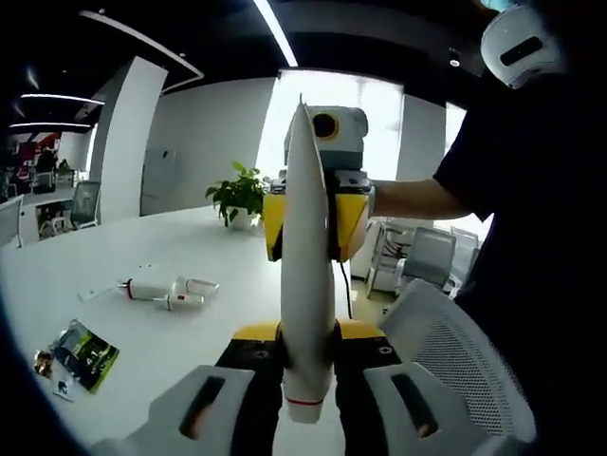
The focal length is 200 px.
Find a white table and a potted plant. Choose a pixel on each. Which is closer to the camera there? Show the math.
White table: at (190, 247), depth ≈ 67.2 cm
Potted plant: at (238, 195), depth ≈ 95.9 cm
Compare the depths: 67.2 < 95.9
Closer: white table
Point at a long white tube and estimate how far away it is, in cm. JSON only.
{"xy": [306, 276], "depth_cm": 8.3}
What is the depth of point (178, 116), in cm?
254.6
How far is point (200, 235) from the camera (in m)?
0.832
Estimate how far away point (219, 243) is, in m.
0.789
